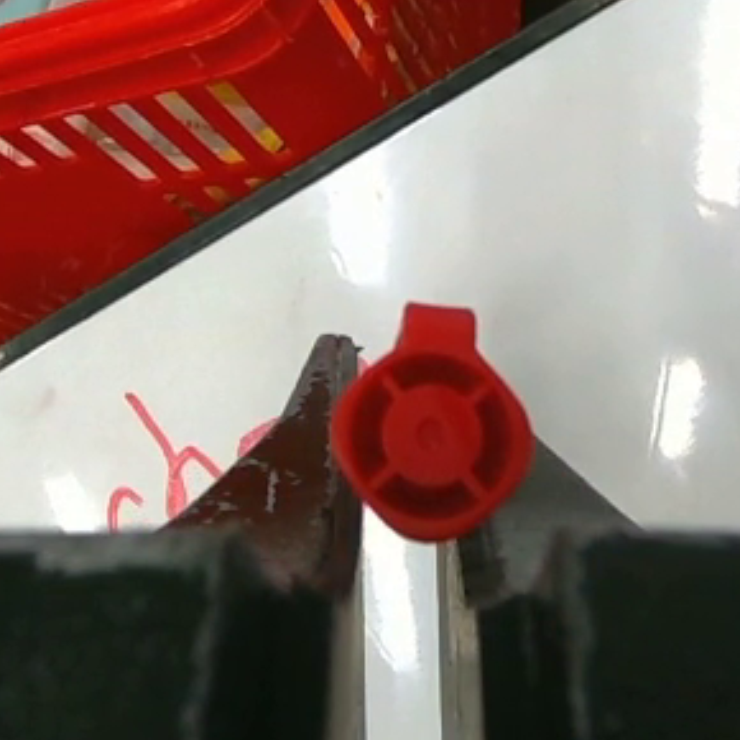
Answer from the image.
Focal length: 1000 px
Where along the depth axis is the red marker, counting from the camera?

approx. 8.4cm

Grasp planning: width of the red marker?

approx. 1.5cm

